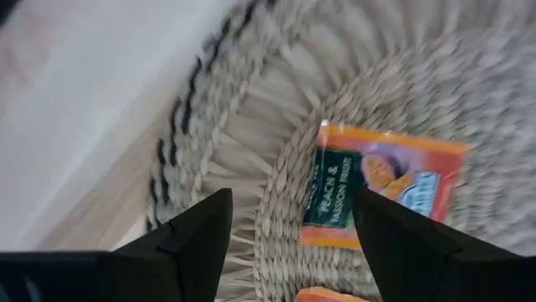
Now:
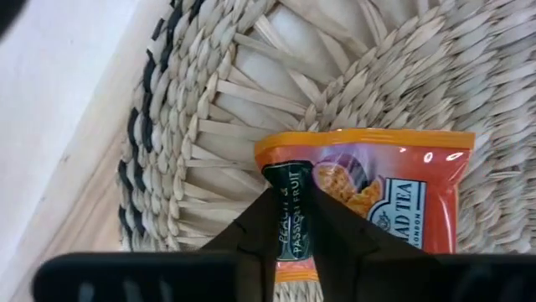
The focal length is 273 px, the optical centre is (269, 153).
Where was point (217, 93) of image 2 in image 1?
[246, 96]
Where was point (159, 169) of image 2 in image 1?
[191, 149]
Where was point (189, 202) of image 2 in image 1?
[211, 177]
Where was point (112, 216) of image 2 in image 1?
[140, 189]
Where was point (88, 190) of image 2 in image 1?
[123, 164]
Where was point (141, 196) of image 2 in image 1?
[172, 170]
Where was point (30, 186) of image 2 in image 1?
[71, 157]
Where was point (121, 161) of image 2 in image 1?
[160, 139]
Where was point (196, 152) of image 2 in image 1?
[224, 138]
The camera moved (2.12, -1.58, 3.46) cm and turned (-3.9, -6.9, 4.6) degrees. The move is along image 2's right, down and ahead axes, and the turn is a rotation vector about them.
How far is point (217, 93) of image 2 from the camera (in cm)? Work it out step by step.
Match in image 1: (246, 96)
Lens distortion: small
With the camera's turn undone = (246, 96) rotated by (3.9, 6.9, -4.6) degrees = (273, 77)
Parallax in x = 273 - 217 = 56 px
Pixels from centre = 273 - 269 = 4 px
Depth = (focal length * move right - pixels from centre * move ahead) / parallax = (273 * 2.12 - 4 * 3.46) / 56 = (578.76 - 13.84) / 56 = 564.92 / 56 = 10.1 cm
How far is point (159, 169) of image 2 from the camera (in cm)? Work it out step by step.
Match in image 1: (191, 149)
Lens distortion: small
With the camera's turn undone = (191, 149) rotated by (3.9, 6.9, -4.6) degrees = (225, 136)
Parallax in x = 225 - 159 = 66 px
Pixels from centre = 225 - 269 = -44 px
Depth = (focal length * move right - pixels from centre * move ahead) / parallax = (273 * 2.12 - (-44) * 3.46) / 66 = (578.76 - (-152.24)) / 66 = 731 / 66 = 11.1 cm
